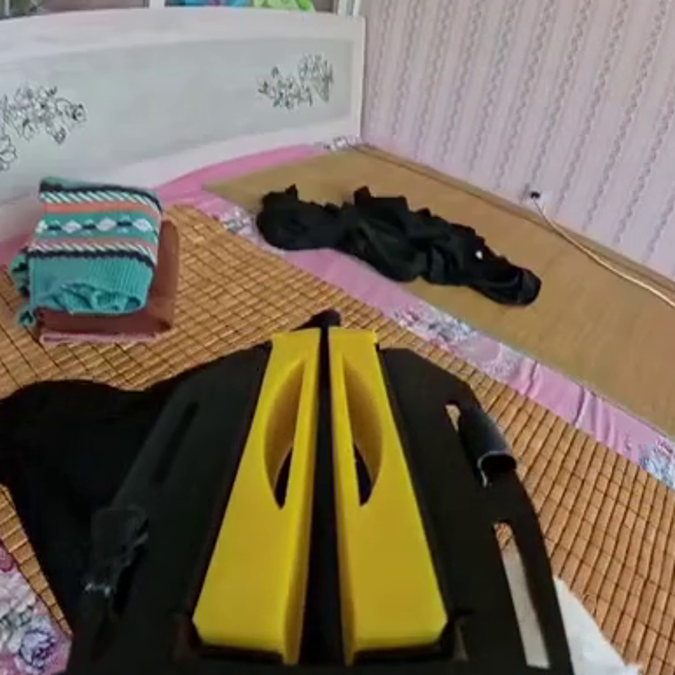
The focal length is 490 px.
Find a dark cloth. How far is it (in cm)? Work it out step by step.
Position in the image: (401, 242)
Endpoints: (263, 202), (538, 277)
Apparent size = √((538 − 263)² + (277 − 202)²) = 285 px
Physical size ≈ 74.5 cm
Distance from the camera = focal length × physical size ÷ apparent size = 490 × 74.5 ÷ 285 = 128.1 cm
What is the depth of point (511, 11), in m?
1.390
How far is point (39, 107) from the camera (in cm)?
96.6
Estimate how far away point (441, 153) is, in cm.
179.9
